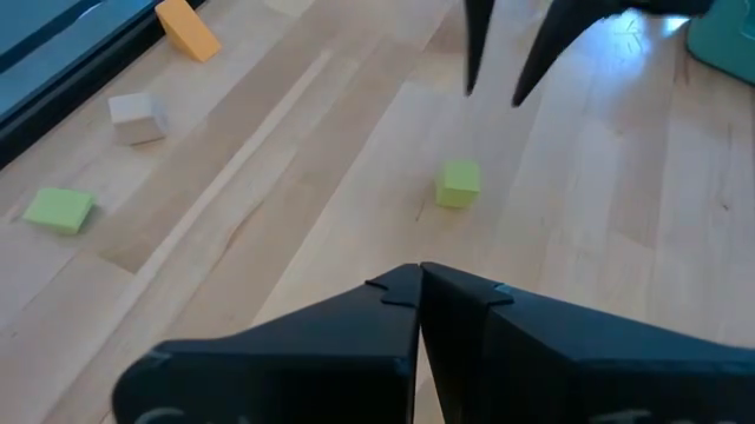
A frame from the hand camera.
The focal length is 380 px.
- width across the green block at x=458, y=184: 4 cm.
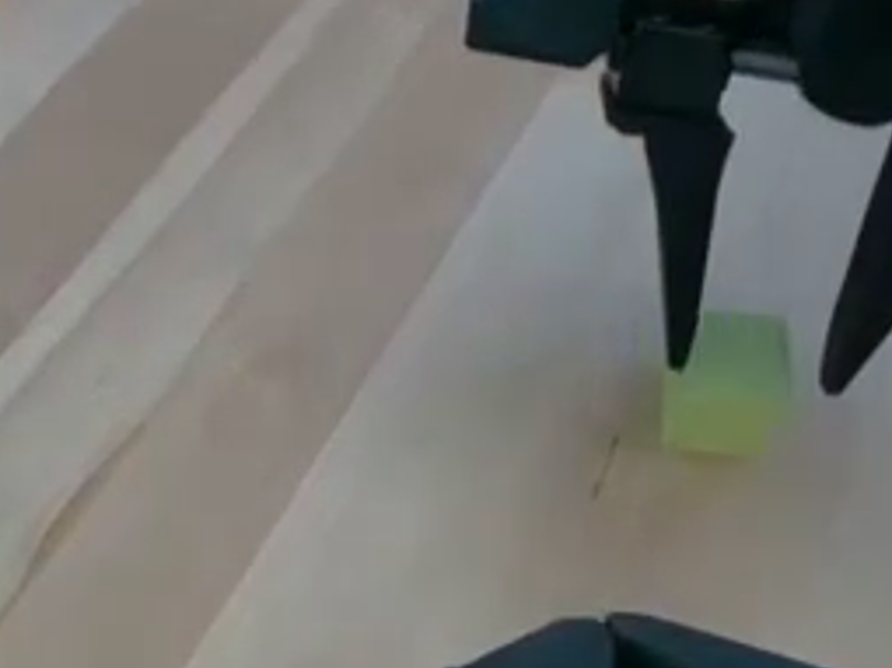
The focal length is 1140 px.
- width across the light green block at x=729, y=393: 4 cm.
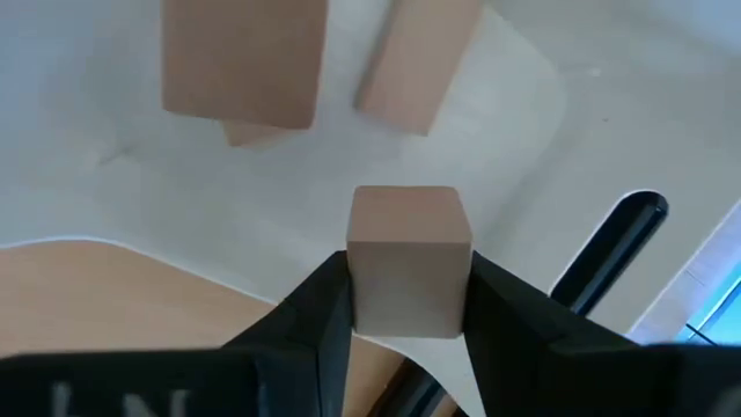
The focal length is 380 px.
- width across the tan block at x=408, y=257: 3 cm.
